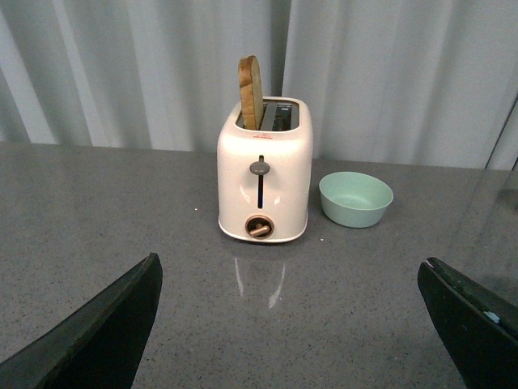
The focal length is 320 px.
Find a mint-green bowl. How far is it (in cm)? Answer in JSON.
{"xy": [357, 198], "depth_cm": 58.1}
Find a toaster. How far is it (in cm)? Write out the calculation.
Position in the image: (265, 162)
Endpoints: (218, 170), (310, 170)
Size in pixels = 310 - 218 = 92 px
Physical size ~ 12.0 cm
Distance = focal length * physical size / size in pixels = 320 * 12.0 / 92 = 41.7 cm
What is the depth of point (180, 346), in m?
0.34
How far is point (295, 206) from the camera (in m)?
0.43
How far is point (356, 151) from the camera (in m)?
0.73
